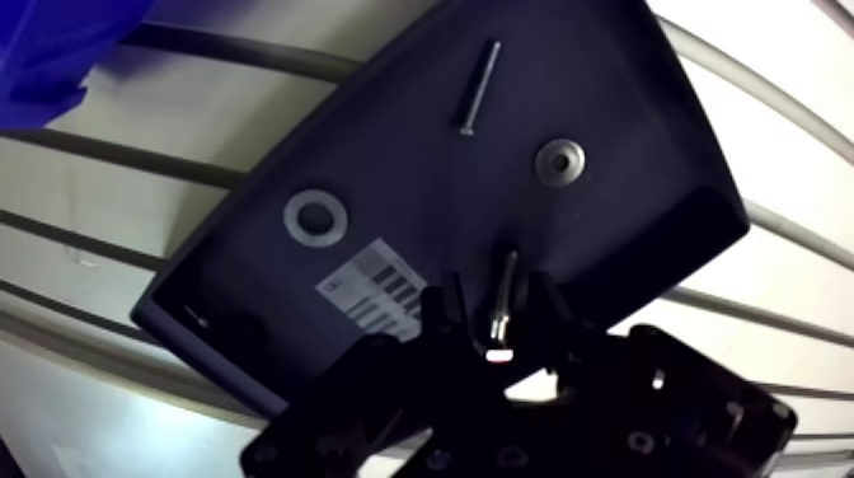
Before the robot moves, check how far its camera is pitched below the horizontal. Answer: 59 deg
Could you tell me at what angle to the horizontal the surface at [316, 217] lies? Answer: 4 deg
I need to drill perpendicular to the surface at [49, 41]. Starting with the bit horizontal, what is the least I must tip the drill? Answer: 3 deg
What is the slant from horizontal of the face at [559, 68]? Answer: 1 deg
